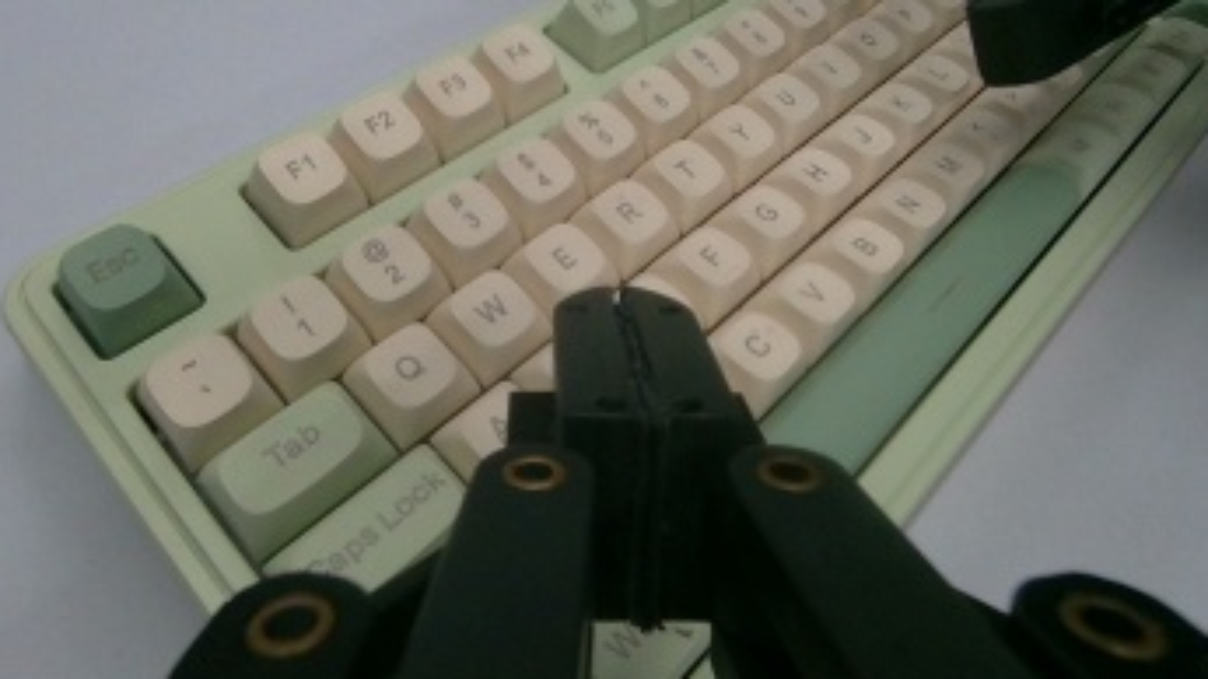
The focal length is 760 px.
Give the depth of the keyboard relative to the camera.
approximately 172 mm
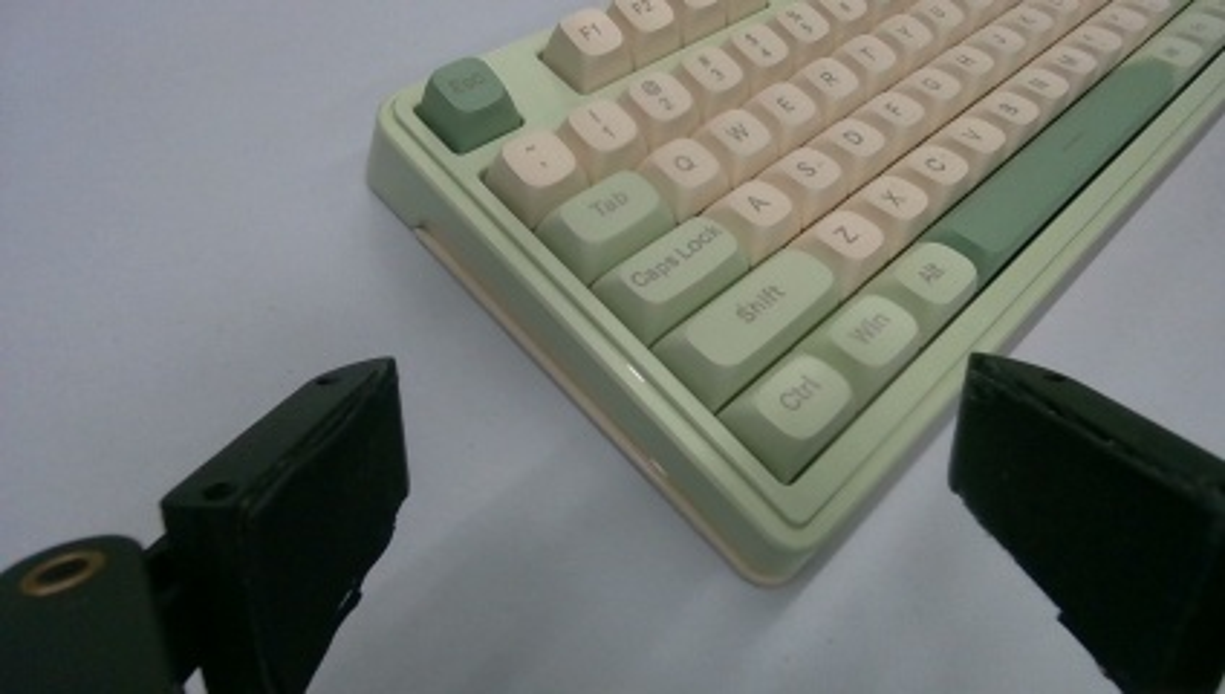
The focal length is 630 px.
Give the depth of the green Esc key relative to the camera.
approximately 143 mm
